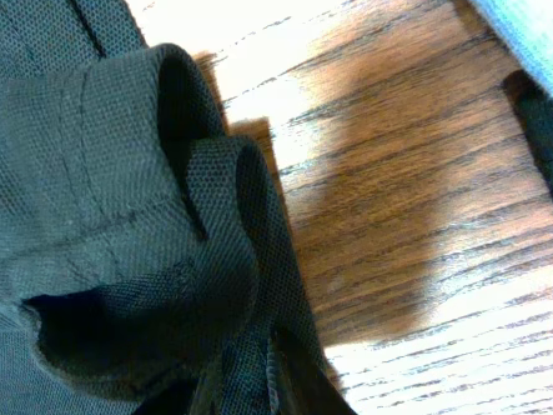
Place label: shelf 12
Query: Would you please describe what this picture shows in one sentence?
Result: A dark, folded piece of woven fabric lies on a brown wood-grain surface, with a light blue item and a dark object partly visible at the right.
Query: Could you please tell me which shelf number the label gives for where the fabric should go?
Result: Shelf 12
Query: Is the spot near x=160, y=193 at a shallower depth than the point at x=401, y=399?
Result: yes
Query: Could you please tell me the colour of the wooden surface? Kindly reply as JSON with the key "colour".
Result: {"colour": "brown"}
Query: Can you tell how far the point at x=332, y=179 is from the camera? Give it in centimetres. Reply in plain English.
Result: Measured from the camera, the point at x=332, y=179 is 8.5 centimeters away.
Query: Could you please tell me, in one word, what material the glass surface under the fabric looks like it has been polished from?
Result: Wood
